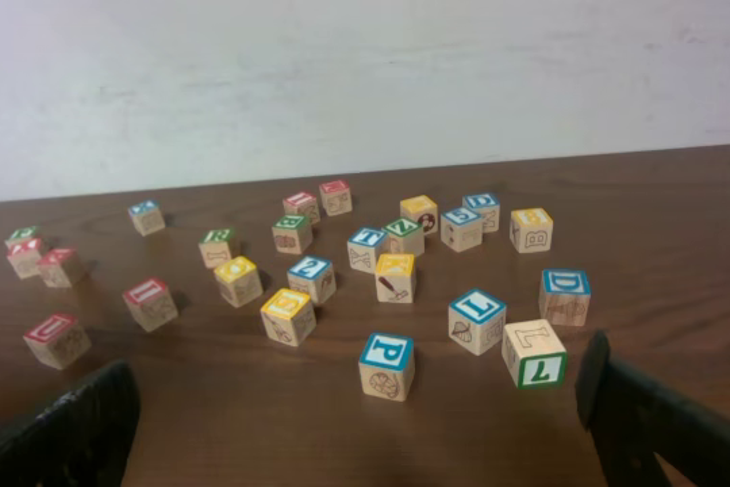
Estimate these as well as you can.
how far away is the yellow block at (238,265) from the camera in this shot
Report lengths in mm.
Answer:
approximately 396 mm
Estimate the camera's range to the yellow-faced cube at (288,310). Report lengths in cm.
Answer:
approximately 33.6 cm
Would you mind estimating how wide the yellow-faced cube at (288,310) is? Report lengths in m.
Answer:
approximately 0.047 m
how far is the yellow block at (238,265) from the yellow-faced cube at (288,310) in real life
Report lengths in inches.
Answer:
approximately 3.4 in
